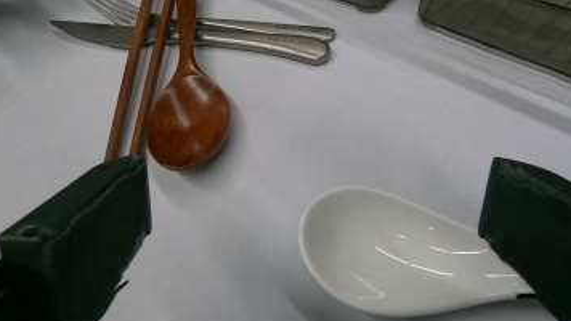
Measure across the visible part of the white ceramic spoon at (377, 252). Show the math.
Physical size ≈ 6.3 cm
Opposite edges: (302, 222), (495, 300)
Size in pixels = √((495 − 302)² + (300 − 222)²) = 208 px
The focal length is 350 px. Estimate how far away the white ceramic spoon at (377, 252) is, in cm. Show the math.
Distance from the camera = focal length × physical size / size in pixels = 350 × 6.3 / 208 = 10.6 cm
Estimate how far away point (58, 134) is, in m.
0.201
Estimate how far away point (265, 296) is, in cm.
12.3
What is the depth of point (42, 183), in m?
0.178
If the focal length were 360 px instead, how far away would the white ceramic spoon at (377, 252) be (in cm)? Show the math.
Distance from the camera = focal length × physical size / size in pixels = 360 × 6.3 / 208 = 10.9 cm
